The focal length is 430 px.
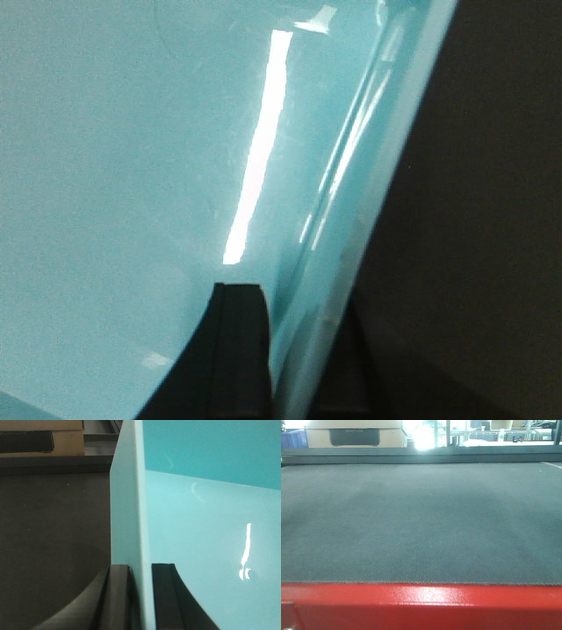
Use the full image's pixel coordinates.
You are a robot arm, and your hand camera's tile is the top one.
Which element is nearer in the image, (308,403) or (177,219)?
(308,403)

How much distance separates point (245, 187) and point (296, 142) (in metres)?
0.026

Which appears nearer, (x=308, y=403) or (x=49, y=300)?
(x=308, y=403)

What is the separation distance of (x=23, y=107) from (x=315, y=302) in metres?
0.143

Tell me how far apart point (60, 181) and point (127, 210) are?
0.031m

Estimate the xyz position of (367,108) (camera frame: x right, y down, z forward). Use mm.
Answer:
(33, -33, 162)

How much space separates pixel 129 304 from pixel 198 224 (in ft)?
0.142

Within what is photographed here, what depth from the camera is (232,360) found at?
7.8cm

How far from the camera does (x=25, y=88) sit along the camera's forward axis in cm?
17.7

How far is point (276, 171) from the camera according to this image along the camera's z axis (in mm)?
165

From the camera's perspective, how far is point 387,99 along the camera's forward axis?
158 millimetres

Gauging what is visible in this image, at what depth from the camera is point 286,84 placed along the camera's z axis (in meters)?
0.162

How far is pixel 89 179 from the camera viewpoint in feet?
0.568

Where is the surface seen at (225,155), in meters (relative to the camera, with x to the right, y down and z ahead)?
(-0.020, -0.015, 0.164)

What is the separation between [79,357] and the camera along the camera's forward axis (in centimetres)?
18.1

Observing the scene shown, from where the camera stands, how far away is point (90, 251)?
17.6 centimetres

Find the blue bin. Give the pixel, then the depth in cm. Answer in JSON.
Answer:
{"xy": [114, 175], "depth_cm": 17.0}
